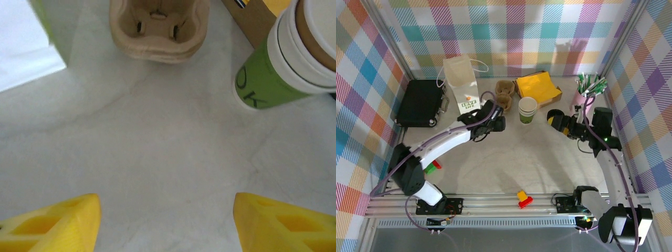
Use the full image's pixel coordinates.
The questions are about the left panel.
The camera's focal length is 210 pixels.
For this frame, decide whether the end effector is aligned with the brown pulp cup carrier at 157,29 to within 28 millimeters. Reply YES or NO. NO
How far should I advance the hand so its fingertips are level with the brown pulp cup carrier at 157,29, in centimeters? about 21.9 centimeters
